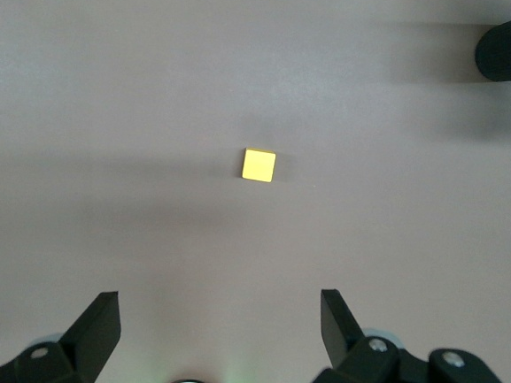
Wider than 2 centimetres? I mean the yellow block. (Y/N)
Y
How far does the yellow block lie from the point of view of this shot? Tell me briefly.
Measured from the camera, the yellow block is 57.9 centimetres away.
